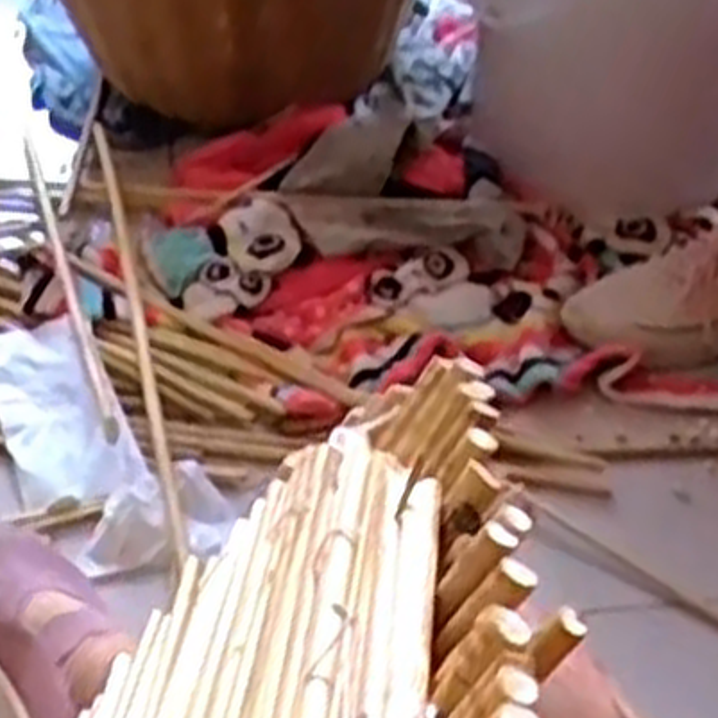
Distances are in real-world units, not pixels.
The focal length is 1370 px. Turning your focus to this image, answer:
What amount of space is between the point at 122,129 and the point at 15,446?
1.404 ft

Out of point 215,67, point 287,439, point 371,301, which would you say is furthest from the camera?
point 215,67

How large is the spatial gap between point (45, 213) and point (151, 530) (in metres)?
0.39

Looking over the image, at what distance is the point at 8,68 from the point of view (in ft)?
4.63

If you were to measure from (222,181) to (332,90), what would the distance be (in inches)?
5.96

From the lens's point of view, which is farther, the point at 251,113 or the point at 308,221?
the point at 251,113

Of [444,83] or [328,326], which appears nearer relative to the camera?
[328,326]

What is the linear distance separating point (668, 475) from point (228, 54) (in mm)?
546

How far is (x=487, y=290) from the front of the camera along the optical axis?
114.7 centimetres

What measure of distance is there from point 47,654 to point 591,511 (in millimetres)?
411

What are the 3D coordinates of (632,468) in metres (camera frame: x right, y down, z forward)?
(0.205, 0.081, 1.038)

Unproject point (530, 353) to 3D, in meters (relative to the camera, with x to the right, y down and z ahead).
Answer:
(0.140, -0.005, 1.125)

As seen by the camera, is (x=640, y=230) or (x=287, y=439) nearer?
(x=287, y=439)

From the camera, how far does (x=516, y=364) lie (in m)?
1.12

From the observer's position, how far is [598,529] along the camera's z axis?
986 mm

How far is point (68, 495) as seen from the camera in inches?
38.41

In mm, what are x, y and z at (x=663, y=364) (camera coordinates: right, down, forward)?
(248, 4, 1123)

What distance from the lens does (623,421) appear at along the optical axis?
3.554 ft

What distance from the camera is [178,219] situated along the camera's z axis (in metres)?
1.20

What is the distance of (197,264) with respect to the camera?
1.15m

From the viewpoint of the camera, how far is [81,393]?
102.0cm

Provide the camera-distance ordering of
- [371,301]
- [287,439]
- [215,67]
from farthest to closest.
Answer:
[215,67]
[371,301]
[287,439]

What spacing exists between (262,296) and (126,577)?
295 millimetres
